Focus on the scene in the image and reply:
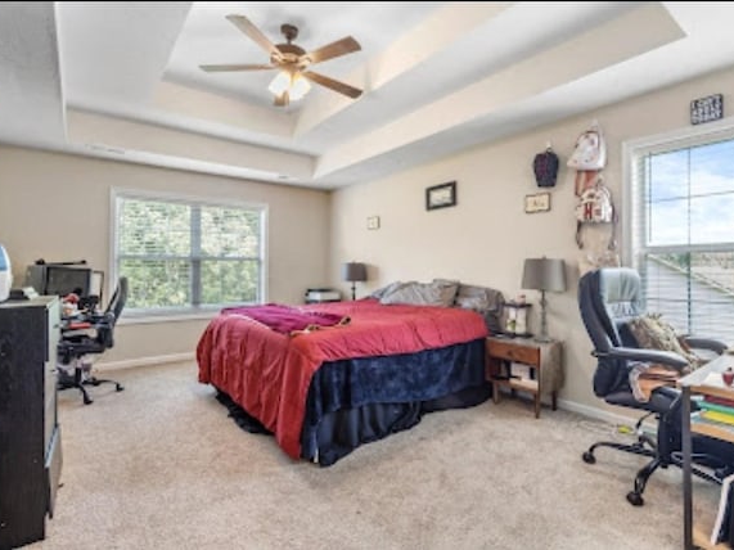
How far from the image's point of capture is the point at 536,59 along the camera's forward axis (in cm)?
261

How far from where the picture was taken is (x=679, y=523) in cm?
175

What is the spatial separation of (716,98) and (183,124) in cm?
403

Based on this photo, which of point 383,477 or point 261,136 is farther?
point 261,136

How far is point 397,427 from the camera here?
2.76 m

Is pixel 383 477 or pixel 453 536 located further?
pixel 383 477

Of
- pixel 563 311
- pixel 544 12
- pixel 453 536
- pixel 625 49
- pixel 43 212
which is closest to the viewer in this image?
pixel 544 12

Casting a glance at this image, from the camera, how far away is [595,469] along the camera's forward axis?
2.21 m

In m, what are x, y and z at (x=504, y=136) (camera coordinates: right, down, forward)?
(1.20, -1.20, 3.55)

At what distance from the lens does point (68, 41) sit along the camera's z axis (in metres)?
1.28

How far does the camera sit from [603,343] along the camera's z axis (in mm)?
2158

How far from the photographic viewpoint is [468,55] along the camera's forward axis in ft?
8.35

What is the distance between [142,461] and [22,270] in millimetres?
2793

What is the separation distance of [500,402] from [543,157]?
1.99 metres

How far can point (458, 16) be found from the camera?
0.65m

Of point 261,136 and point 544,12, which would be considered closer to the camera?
point 544,12

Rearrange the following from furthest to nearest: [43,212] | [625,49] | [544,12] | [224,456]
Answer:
1. [43,212]
2. [224,456]
3. [625,49]
4. [544,12]

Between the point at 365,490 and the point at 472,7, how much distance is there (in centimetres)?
206

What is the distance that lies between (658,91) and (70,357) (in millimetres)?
4789

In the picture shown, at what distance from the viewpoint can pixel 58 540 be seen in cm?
167

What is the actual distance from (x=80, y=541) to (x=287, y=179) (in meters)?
4.07

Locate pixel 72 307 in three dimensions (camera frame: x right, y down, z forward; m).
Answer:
(-2.44, 0.27, 3.44)

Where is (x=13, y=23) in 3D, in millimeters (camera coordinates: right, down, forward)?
(-1030, -733, 1210)
